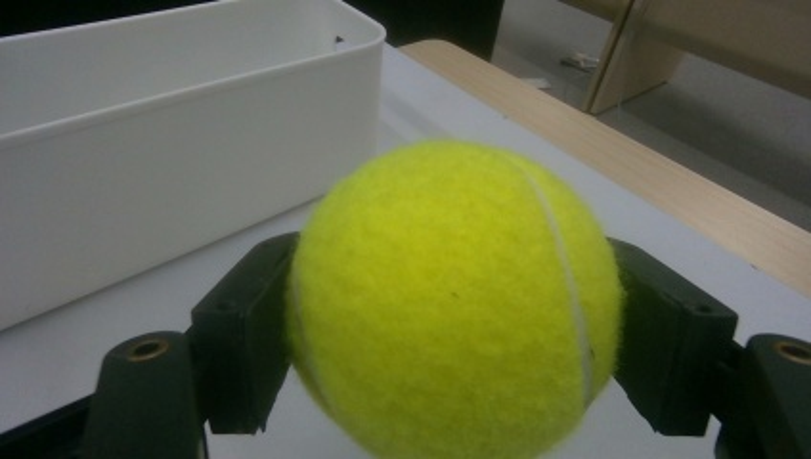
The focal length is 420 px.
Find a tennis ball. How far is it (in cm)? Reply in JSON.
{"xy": [454, 291], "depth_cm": 5.4}
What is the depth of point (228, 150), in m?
0.204
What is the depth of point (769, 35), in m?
1.136
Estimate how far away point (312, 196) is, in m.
0.260
